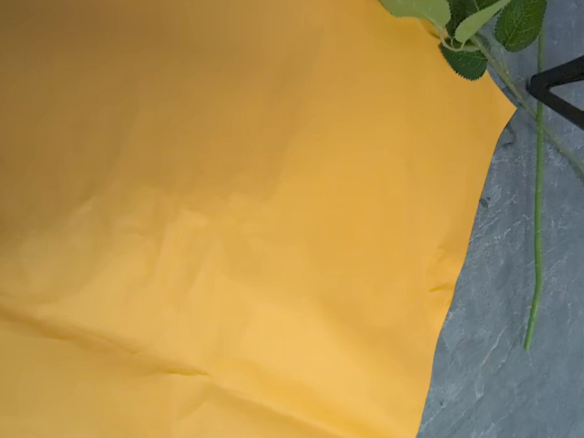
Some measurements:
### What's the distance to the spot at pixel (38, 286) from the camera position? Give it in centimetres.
17.0

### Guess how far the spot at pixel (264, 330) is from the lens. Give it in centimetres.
21.3

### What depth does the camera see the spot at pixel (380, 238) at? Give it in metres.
0.257

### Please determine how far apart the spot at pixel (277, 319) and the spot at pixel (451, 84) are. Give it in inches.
7.8

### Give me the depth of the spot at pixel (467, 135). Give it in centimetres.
30.7

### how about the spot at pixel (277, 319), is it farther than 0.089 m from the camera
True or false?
True.

